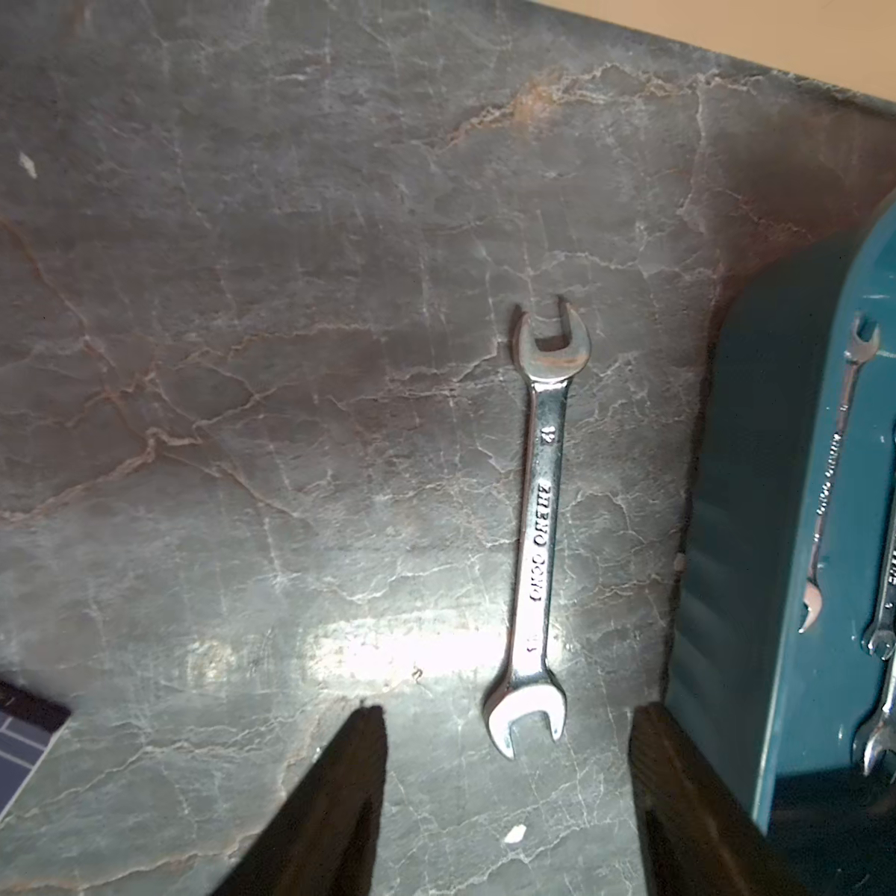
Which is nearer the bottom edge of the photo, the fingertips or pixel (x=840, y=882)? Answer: Pixel (x=840, y=882) is nearer the bottom of the photo than the fingertips.
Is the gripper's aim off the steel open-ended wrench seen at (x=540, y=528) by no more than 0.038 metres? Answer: yes
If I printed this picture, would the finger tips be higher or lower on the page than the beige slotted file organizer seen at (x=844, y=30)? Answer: The finger tips are lower in the picture.
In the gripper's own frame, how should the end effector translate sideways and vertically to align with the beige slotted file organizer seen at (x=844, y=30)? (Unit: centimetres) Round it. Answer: The gripper should go 11 centimetres to the right and 13 centimetres up.
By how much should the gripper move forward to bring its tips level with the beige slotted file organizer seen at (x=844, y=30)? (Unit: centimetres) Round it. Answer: Around 13 centimetres forward.
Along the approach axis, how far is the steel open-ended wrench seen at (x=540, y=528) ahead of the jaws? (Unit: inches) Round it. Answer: Still 3 inches.
